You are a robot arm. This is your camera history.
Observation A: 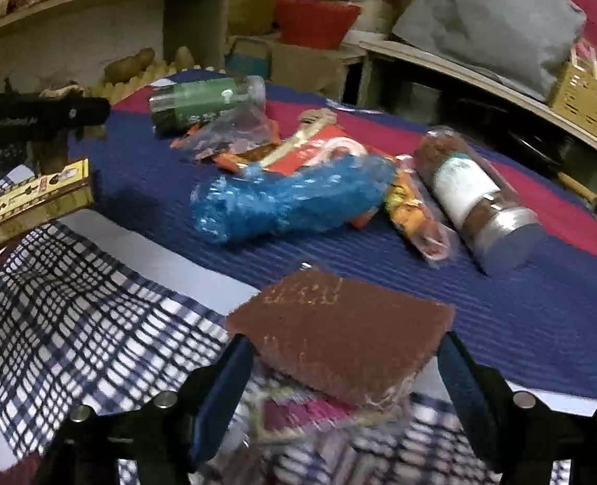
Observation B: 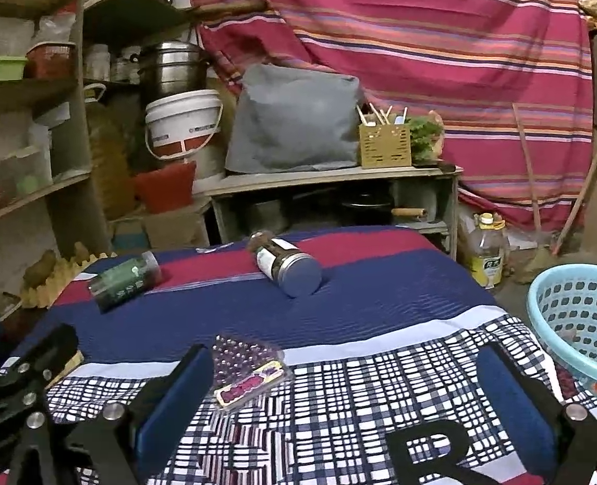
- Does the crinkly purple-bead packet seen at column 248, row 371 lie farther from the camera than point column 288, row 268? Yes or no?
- No.
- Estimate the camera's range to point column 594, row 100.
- About 989 mm from the camera.
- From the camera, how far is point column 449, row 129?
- 1190 mm from the camera.
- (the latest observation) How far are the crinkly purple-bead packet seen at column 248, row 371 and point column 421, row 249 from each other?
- Just about 326 mm.
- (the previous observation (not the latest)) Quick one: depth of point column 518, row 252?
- It's roughly 194 mm from the lens.
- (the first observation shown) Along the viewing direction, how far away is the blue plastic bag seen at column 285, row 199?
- The blue plastic bag seen at column 285, row 199 sits about 201 mm away.
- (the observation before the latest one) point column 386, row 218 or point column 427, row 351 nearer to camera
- That's point column 427, row 351.
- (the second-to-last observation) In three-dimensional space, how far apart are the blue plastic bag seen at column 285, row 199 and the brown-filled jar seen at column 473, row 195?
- About 136 mm.
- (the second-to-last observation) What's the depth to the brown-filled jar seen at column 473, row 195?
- 210 mm or so.
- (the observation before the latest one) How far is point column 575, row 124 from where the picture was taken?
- Close to 495 mm.
